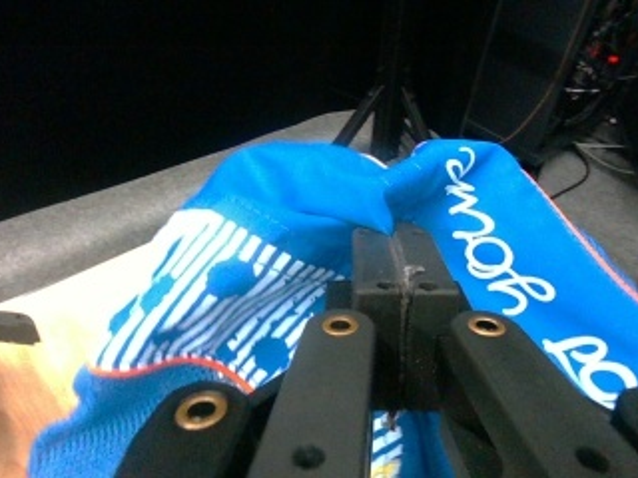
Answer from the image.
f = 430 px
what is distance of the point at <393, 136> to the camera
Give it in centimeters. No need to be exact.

Somewhere near 154 cm.

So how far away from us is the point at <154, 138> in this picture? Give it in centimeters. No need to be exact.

It's about 124 cm away.

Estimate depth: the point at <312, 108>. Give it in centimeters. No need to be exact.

About 147 cm.

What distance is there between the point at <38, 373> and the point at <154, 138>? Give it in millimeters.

approx 982 mm

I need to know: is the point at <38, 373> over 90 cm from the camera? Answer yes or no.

no

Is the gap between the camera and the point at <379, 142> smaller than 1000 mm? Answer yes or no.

no

